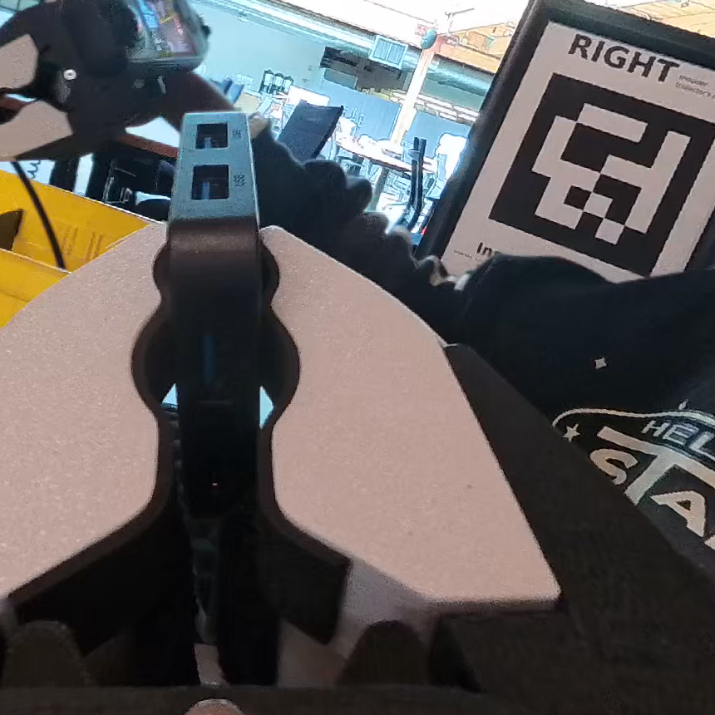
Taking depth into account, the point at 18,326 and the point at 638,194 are 659 mm apart.
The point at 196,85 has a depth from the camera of 418 mm.
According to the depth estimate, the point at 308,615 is 77 mm from the camera.
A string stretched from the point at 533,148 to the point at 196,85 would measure 361 mm.
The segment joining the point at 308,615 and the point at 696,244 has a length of 669 mm.
